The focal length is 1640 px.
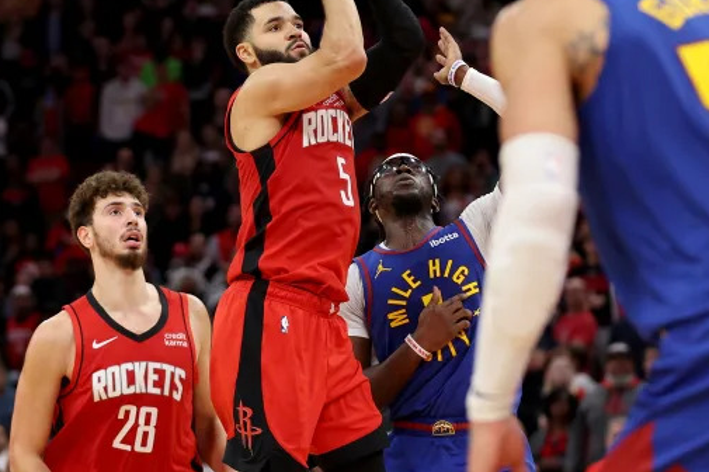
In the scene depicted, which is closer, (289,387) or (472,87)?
(289,387)

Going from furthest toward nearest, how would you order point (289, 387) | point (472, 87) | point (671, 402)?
1. point (472, 87)
2. point (289, 387)
3. point (671, 402)

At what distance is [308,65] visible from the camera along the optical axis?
541 cm

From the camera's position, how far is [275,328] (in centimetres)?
540

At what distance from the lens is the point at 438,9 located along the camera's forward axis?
17158mm

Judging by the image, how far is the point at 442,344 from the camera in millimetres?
6206

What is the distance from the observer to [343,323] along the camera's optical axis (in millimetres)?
5664

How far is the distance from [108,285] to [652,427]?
3.73 metres

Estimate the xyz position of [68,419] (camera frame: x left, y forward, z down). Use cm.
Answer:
(106, 609, 68)

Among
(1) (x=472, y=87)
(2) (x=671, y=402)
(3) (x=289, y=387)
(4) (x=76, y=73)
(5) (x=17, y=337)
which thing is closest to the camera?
(2) (x=671, y=402)

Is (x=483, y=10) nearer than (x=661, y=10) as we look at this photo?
No

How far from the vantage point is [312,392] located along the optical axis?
5.39 meters

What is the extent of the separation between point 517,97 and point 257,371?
2.46m

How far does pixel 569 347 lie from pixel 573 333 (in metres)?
0.41

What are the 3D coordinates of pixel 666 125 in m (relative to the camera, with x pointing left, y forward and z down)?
(-0.58, 3.02, -0.20)

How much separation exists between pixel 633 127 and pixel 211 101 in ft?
48.5

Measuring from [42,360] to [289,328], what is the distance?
1145 mm

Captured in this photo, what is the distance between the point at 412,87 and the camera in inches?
642

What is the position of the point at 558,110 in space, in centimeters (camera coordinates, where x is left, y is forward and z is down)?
(-38, 305, -24)

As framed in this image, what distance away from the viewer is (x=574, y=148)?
306cm

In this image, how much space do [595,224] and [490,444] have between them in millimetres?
509

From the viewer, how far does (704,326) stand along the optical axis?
2944 millimetres

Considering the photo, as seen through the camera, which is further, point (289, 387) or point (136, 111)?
point (136, 111)
